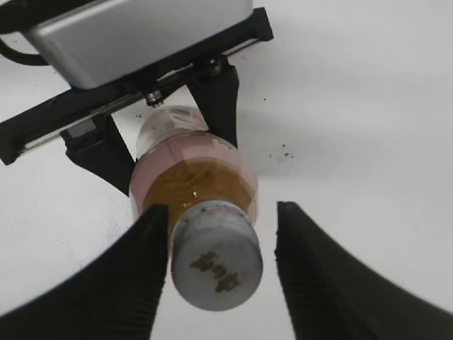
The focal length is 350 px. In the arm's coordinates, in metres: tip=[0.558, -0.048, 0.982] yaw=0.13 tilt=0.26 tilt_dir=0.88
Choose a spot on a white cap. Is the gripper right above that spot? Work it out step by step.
White cap: pixel (217, 261)
Spot straight below the gripper: (225, 229)
Error right in the image ≈ -0.006 m
Error up in the image ≈ -0.004 m
Image right, in the arm's axes = (cos(yaw), sin(yaw)) = (cos(0.13), sin(0.13)) = (0.992, 0.130)
Image up, in the arm's axes = (-sin(yaw), cos(yaw)) = (-0.130, 0.992)
Move = error right * image right + error up * image up = -0.006 * (0.992, 0.130) + (-0.004) * (-0.130, 0.992) = (-0.005, -0.005) m
Goal = tip + move = (0.558, -0.048) + (-0.005, -0.005) = (0.553, -0.053) m
Length of the move = sqrt((-0.005)^2 + (-0.005)^2) = 0.007 m
Lined up (within 0.02 m)? 0.007 < 0.02, so yes
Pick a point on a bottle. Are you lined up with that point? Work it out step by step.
Bottle: pixel (189, 170)
Spot straight below the gripper: (225, 229)
Error right in the image ≈ -0.008 m
Error up in the image ≈ 0.013 m
Image right, in the arm's axes = (cos(yaw), sin(yaw)) = (cos(0.13), sin(0.13)) = (0.992, 0.130)
Image up, in the arm's axes = (-sin(yaw), cos(yaw)) = (-0.130, 0.992)
Move = error right * image right + error up * image up = -0.008 * (0.992, 0.130) + 0.013 * (-0.130, 0.992) = (-0.010, 0.012) m
Goal = tip + move = (0.558, -0.048) + (-0.010, 0.012) = (0.548, -0.036) m
Length of the move = sqrt((-0.010)^2 + 0.012^2) = 0.016 m
Lined up (within 0.02 m)? 0.016 < 0.02, so yes
